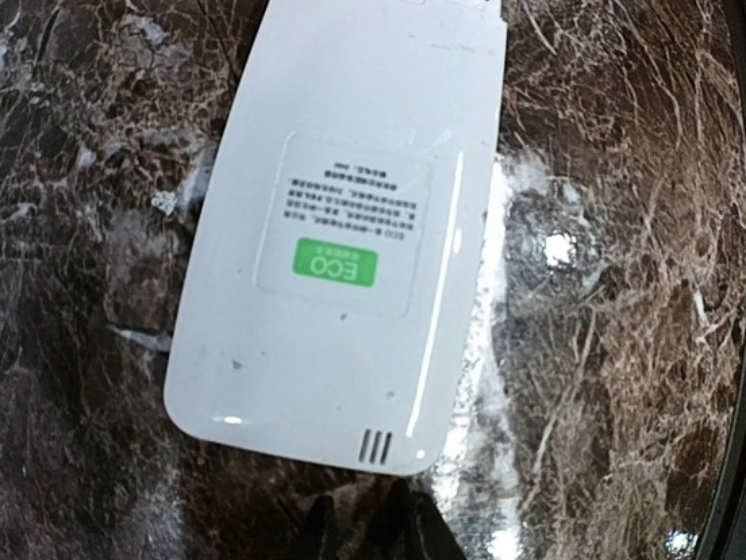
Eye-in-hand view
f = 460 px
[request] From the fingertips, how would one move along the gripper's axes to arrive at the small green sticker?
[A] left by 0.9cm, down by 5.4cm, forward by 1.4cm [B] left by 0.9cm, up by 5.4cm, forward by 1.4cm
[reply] [B] left by 0.9cm, up by 5.4cm, forward by 1.4cm
